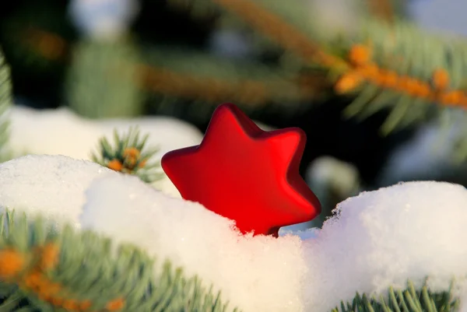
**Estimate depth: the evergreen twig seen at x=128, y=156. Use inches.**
14.2 in

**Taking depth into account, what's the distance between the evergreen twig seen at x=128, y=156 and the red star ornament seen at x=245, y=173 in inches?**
2.5 in

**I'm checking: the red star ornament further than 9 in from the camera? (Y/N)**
Y

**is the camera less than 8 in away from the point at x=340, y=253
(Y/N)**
N

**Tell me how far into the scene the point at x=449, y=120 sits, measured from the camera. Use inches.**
17.5 in

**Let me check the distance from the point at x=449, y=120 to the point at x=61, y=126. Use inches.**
8.4 in

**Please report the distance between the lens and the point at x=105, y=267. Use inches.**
10.6 in

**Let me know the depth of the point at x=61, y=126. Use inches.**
18.5 in

